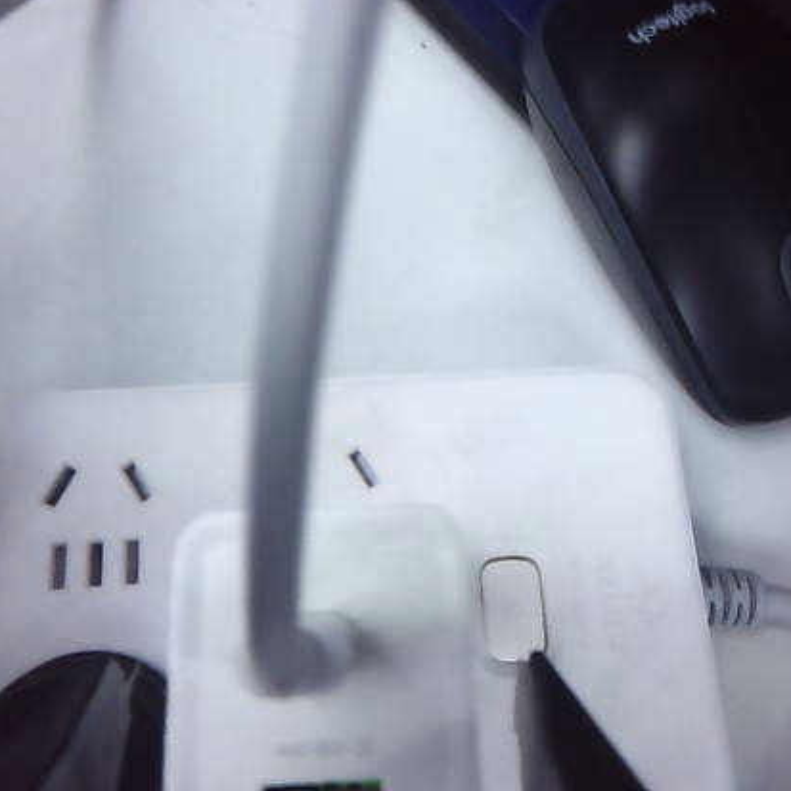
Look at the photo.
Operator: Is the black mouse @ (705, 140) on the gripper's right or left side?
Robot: Right
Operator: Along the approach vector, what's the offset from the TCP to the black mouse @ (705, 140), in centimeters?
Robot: 11.1 centimeters
